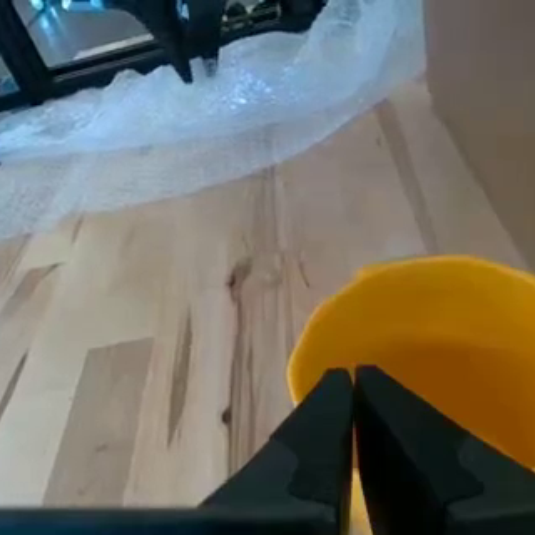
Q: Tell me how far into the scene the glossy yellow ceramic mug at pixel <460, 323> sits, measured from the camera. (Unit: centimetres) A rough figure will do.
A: 18
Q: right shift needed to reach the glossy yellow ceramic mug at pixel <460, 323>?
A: Yes
